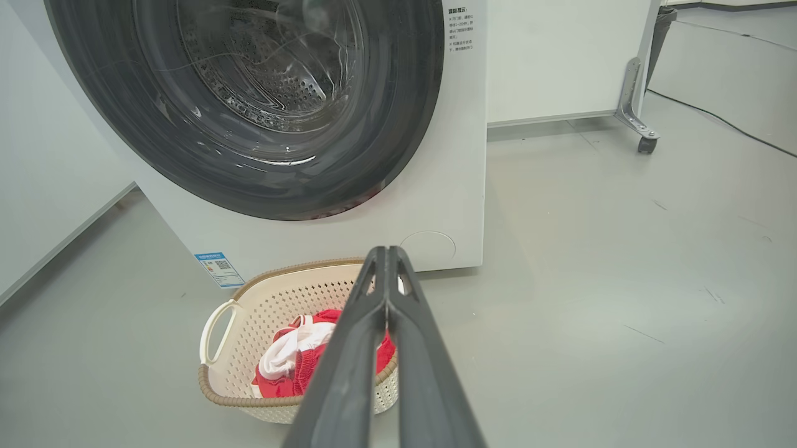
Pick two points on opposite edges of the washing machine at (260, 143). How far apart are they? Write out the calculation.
True size ~ 58.9 cm
Endpoints: (109, 143), (485, 143)
Size in the image = 485 - 109 = 376 px
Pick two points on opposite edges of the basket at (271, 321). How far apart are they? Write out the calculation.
True size ~ 23.7 cm
Endpoints: (233, 407), (297, 265)
Size in the image = sqrt((297 - 233)**2 + (407 - 265)**2) = 156 px
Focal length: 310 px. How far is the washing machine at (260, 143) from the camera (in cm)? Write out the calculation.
Distance = focal length * true size / size in the image = 310 * 58.9 / 376 = 48.6 cm
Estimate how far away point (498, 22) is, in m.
0.869
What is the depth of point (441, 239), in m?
0.590
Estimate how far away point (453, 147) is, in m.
0.475
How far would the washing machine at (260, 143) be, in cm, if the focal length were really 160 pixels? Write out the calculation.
Distance = focal length * true size / size in the image = 160 * 58.9 / 376 = 25.1 cm
